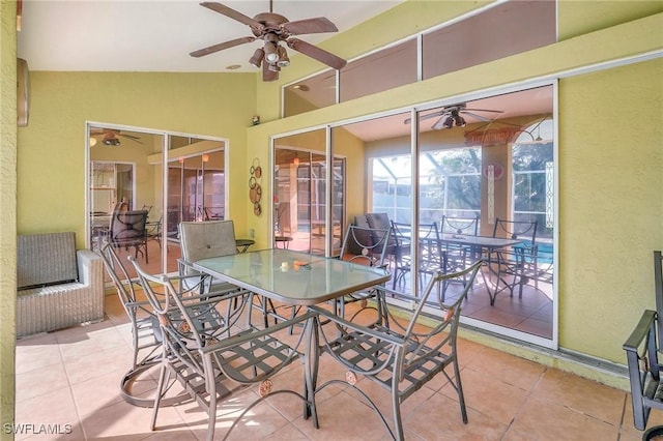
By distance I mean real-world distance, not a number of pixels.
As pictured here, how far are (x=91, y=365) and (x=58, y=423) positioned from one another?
0.67 metres

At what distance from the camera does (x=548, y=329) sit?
2691 mm

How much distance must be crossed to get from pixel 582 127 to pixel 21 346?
15.7 feet

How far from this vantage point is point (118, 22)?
2.92 meters

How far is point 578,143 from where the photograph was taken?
2379 mm

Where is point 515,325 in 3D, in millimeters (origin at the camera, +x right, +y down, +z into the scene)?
(1629, 931, 2902)

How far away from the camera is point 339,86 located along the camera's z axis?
4125 mm

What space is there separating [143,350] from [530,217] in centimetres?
360

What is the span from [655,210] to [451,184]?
2270mm

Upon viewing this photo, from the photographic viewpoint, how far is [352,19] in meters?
3.79

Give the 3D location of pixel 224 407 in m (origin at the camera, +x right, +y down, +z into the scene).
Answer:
(-0.66, 1.16, 2.03)

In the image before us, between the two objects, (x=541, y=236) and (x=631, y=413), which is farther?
(x=541, y=236)

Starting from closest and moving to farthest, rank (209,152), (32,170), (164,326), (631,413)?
(164,326), (631,413), (32,170), (209,152)

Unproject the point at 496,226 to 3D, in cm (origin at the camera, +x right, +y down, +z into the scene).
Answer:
(187, 6, 371)

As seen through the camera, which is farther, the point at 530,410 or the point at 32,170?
the point at 32,170

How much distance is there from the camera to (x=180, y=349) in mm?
1775

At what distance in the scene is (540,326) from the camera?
2.80m

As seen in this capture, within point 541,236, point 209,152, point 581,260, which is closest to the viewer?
point 581,260

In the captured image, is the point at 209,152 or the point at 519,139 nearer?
the point at 519,139

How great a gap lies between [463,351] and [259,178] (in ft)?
12.4

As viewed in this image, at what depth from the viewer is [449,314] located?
5.33 feet

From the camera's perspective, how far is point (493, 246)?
339cm

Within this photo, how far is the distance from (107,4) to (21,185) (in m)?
2.15
